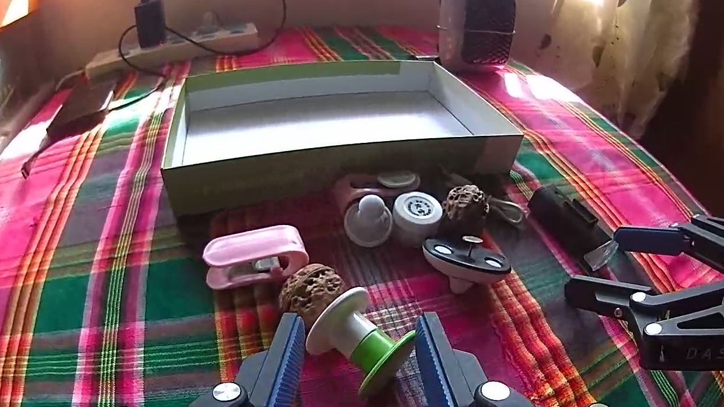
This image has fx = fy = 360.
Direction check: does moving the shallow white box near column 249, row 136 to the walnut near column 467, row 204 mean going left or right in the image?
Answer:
Right.
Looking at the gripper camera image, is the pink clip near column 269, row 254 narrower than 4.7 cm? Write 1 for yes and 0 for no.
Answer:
1
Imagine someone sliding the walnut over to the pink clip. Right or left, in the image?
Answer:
Left.
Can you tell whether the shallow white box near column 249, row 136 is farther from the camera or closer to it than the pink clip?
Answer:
Farther.
